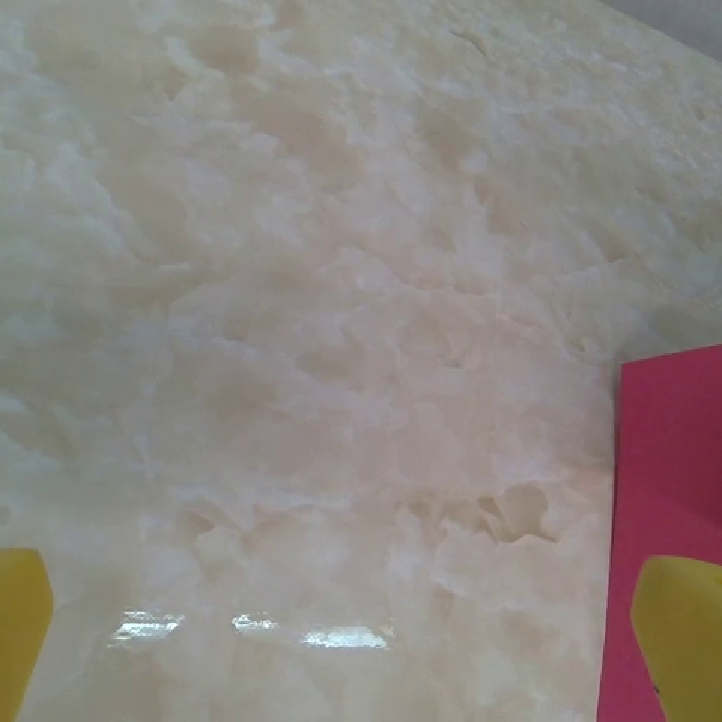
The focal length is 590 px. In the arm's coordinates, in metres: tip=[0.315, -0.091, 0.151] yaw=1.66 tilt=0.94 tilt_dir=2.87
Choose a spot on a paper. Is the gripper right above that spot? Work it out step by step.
Paper: pixel (716, 420)
Spot straight below the gripper: (172, 602)
Gap right in the image ~ 0.235 m
Gap up in the image ~ 0.082 m
Image right, in the arm's axes = (cos(yaw), sin(yaw)) = (cos(1.66), sin(1.66)) = (-0.089, 0.996)
Image up, in the arm's axes = (-sin(yaw), cos(yaw)) = (-0.996, -0.089)
Move = gap right * image right + gap up * image up = 0.235 * (-0.089, 0.996) + 0.082 * (-0.996, -0.089) = (-0.103, 0.227) m
Target = tip + move = (0.315, -0.091) + (-0.103, 0.227) = (0.212, 0.136) m
Distance to move = sqrt((-0.103)**2 + 0.227**2) = 0.249 m
Lined up (within 0.02 m)? 0.249 >= 0.02, so no
